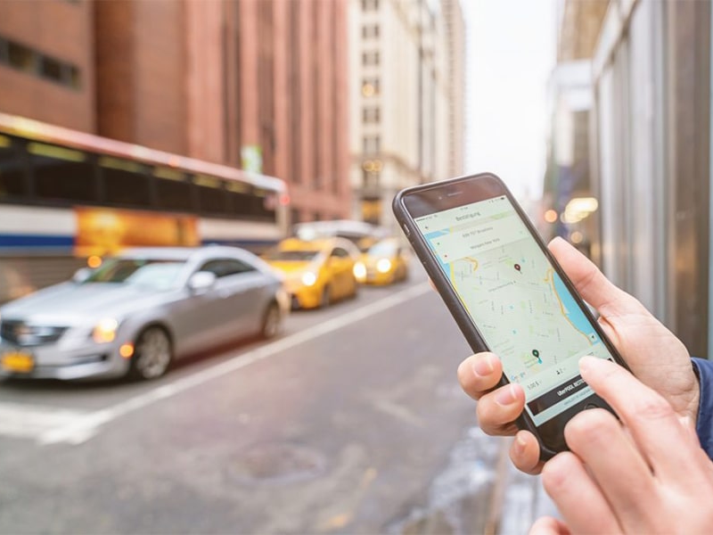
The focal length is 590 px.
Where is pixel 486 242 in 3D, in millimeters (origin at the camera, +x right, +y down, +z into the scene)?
(340, -64, 1540)

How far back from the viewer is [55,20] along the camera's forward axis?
2312 cm

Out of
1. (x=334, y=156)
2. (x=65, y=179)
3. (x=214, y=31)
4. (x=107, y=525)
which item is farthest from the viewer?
(x=334, y=156)

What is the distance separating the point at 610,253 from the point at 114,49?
2679 cm

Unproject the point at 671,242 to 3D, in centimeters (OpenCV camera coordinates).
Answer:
(193, -16, 356)

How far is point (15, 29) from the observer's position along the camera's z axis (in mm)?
20928

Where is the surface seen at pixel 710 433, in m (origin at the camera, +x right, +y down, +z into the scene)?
(0.74, 0.35, 1.21)

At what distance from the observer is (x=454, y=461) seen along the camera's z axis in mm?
4484

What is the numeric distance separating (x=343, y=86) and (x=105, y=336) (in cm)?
5279

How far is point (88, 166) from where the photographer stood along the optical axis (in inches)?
489

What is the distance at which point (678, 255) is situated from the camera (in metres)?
3.37

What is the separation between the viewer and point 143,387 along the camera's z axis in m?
6.60

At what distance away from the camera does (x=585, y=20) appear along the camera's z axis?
535 inches

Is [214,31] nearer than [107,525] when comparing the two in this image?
No

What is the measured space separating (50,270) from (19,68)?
14.1m

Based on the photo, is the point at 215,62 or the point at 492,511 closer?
the point at 492,511

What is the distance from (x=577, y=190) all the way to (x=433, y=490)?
45.0 feet

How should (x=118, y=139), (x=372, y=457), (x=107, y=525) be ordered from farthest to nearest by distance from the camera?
(x=118, y=139), (x=372, y=457), (x=107, y=525)

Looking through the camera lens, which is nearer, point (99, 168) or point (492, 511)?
point (492, 511)

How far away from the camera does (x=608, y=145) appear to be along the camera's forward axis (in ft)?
23.2

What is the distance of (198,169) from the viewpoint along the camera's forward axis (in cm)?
1615

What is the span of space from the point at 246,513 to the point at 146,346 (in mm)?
3770

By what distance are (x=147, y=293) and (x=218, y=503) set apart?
4032mm
